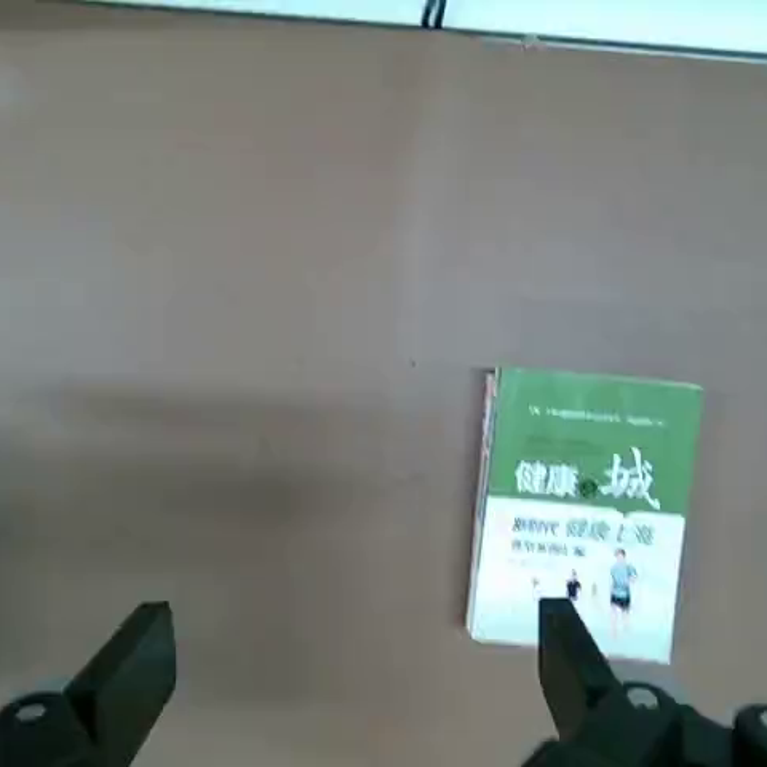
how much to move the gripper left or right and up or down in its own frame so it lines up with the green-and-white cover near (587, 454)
17.1 cm to the right and 4.7 cm down.

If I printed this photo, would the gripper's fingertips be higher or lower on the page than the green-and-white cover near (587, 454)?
Lower.

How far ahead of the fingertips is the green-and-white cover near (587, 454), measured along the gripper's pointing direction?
Around 37.1 cm.

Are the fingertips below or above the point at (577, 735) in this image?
Above.

